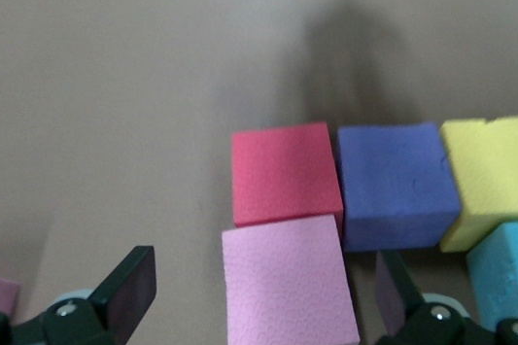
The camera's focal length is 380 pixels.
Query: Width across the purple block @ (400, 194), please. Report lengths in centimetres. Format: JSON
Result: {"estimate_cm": 6.1}
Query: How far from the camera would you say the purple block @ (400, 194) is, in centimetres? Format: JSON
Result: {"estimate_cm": 20.4}
